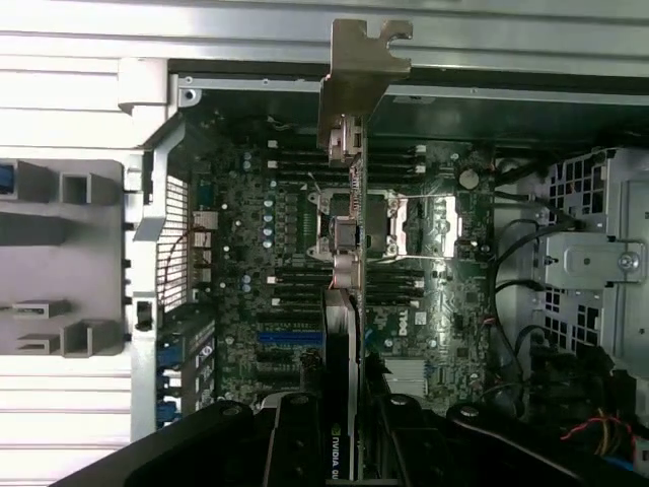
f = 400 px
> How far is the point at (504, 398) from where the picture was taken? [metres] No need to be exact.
0.42 metres.
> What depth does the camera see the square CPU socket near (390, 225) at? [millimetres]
408 millimetres.
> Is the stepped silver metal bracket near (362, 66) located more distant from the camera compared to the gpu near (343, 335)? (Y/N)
N.
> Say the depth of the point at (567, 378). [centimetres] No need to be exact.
35 centimetres.
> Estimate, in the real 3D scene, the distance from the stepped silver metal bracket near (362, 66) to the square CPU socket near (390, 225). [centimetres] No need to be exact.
30 centimetres.
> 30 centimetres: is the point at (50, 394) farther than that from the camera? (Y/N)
Y.
